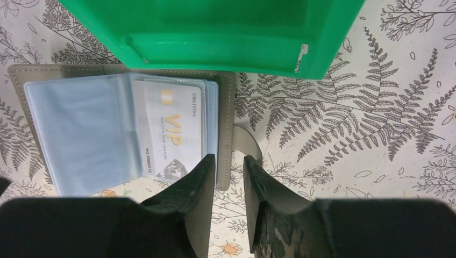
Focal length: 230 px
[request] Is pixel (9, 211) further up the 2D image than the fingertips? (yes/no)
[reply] No.
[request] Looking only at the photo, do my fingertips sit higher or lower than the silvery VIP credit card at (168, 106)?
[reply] The fingertips are lower in the photo.
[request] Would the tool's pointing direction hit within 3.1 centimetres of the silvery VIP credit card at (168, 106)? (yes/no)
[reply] no
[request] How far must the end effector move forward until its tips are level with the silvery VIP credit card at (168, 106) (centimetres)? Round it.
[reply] Roughly 4 centimetres ahead of the tips.
